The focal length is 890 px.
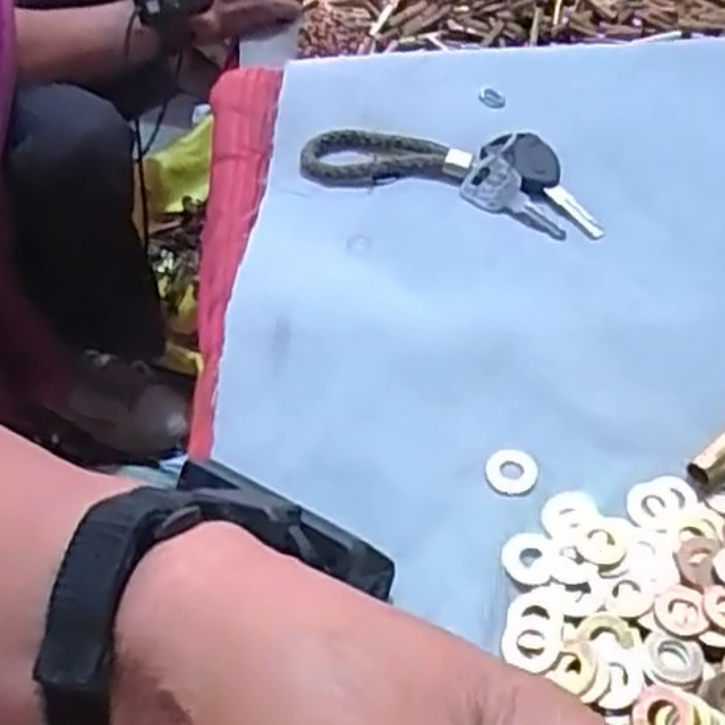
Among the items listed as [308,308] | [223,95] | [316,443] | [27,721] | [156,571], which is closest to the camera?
[156,571]

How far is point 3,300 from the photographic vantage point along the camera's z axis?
83.2 centimetres

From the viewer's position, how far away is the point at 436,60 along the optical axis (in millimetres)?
461

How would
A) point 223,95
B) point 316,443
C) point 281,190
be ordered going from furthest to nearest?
point 223,95 > point 281,190 > point 316,443

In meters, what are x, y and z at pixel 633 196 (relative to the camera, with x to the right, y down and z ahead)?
(0.121, -0.075, 0.385)

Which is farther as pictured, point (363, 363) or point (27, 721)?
point (363, 363)

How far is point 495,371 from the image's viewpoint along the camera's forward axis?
1.070 ft

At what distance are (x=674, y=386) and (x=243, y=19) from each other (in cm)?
72.0

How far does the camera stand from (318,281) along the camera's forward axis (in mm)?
353

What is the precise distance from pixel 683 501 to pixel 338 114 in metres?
0.244

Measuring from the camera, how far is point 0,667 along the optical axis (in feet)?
0.745

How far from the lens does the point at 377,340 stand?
1.082 ft

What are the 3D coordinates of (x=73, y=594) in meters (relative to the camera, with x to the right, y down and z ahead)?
(-0.063, 0.051, 0.211)

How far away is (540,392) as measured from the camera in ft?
1.060

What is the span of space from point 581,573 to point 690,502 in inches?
1.82

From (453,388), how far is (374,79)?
204 mm

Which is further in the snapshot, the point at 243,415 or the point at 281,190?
the point at 281,190

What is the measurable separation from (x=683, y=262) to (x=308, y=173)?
6.76 inches

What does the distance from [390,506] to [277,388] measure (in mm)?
59

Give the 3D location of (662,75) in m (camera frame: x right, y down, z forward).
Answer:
(0.159, -0.152, 0.449)

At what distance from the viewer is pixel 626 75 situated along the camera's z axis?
45.6cm

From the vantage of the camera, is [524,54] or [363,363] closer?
[363,363]

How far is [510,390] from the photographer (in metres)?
0.323
